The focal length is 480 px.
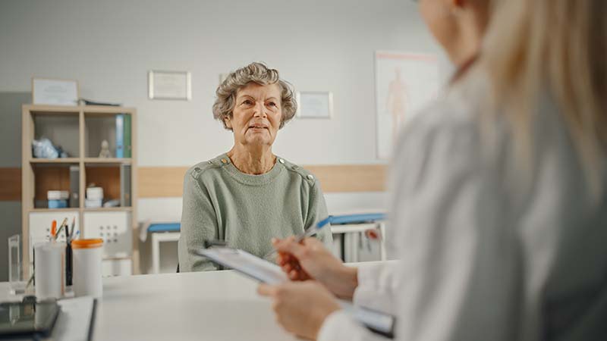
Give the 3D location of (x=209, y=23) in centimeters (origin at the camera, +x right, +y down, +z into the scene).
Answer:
(-86, -134, 432)

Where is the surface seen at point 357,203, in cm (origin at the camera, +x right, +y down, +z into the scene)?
(54, 33, 472)

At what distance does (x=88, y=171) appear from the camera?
3.99 meters

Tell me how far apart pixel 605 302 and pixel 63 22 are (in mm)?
4432

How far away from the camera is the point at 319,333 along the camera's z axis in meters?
0.74

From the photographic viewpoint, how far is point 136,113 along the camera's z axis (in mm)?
3732

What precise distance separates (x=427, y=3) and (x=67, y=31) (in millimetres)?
4074

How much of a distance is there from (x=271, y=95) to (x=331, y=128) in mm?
2489

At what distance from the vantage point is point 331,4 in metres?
4.69

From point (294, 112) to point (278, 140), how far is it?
6.99ft

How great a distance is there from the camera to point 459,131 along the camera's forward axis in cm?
49

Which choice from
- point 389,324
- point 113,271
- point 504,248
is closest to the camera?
point 504,248

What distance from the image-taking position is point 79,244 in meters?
1.24

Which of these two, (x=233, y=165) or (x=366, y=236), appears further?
(x=366, y=236)

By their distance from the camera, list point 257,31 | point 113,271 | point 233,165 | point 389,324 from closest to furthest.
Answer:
1. point 389,324
2. point 233,165
3. point 113,271
4. point 257,31

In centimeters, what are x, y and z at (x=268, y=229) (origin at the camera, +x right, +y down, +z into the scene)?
(-15, 25, 201)

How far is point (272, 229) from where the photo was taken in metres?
2.00

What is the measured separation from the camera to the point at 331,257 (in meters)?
1.16

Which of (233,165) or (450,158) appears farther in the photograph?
(233,165)

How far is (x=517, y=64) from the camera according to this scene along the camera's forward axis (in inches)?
19.8

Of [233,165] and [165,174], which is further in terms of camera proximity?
[165,174]

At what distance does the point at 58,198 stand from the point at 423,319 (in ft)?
12.3

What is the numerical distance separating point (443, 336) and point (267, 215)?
157cm
